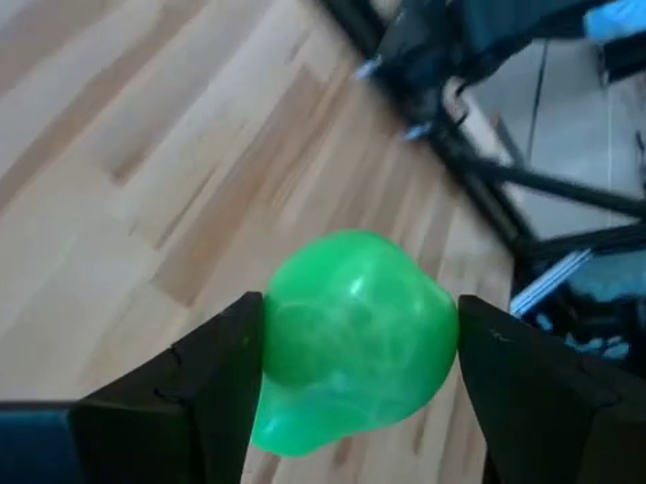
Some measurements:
* **the glossy green toy fruit at <362, 327> aperture needed (mm):** 43
* **depth to the glossy green toy fruit at <362, 327> (mm):** 92
